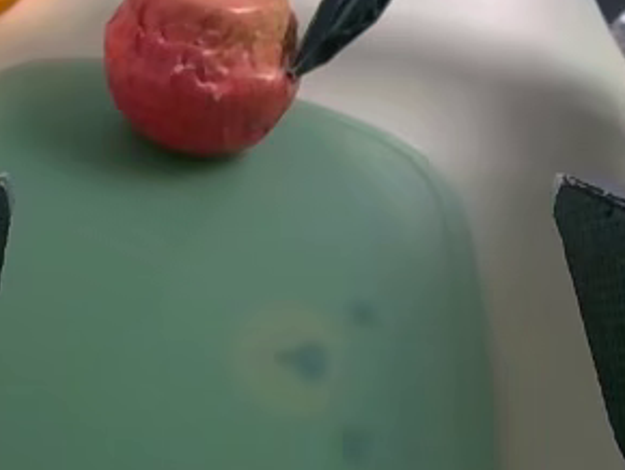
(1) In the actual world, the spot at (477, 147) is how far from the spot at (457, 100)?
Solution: Straight line: 4.3 centimeters.
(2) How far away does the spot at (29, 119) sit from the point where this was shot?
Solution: Around 32.0 centimeters.
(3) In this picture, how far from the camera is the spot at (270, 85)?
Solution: 29.8 centimeters from the camera.
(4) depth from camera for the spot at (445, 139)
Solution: I'd say 38.9 centimeters.
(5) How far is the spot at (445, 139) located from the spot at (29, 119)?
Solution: They're about 18.3 centimeters apart.
